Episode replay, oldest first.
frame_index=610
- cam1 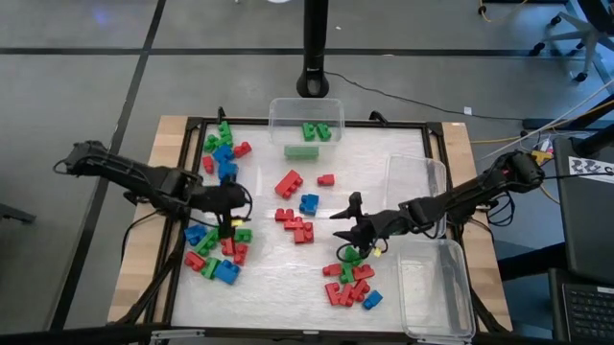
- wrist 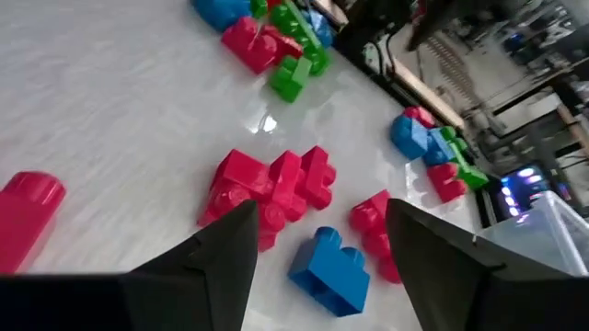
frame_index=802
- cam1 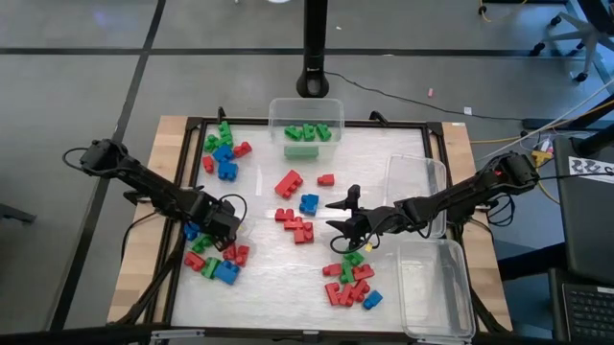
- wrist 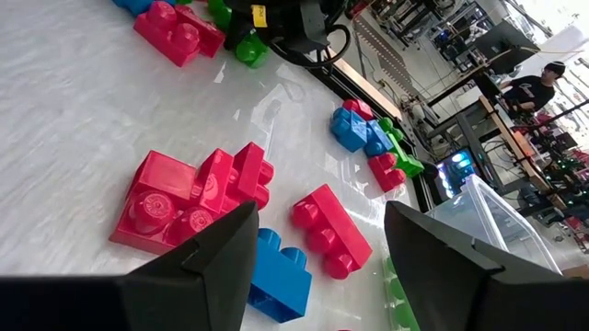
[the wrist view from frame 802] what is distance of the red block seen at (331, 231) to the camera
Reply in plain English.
0.320m.
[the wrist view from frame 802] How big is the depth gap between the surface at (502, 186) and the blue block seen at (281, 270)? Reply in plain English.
The gap is 2.524m.
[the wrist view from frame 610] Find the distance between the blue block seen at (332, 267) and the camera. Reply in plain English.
Estimated at 0.256m.
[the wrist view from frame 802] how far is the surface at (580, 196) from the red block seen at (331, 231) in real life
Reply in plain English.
I get 3.654m.
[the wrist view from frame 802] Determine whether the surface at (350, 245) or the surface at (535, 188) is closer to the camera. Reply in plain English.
It looks like the surface at (350, 245) is nearer.
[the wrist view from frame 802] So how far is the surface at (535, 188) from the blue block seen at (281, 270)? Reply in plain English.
That's roughly 3.546m.
